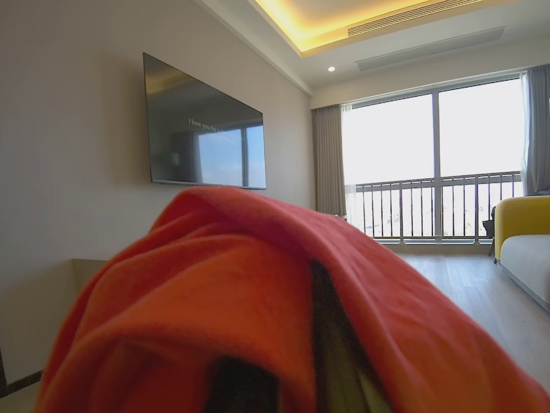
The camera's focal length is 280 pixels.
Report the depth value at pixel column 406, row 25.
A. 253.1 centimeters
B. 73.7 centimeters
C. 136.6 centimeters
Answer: A
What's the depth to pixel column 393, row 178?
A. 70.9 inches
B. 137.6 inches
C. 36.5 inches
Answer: B
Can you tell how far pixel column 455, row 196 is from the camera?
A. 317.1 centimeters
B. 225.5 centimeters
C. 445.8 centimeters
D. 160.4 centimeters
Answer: A
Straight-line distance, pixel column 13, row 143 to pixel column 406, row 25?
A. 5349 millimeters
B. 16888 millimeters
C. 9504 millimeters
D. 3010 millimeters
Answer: D
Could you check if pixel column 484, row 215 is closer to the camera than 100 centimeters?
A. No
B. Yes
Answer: A
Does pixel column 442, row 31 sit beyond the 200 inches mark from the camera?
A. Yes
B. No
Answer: B
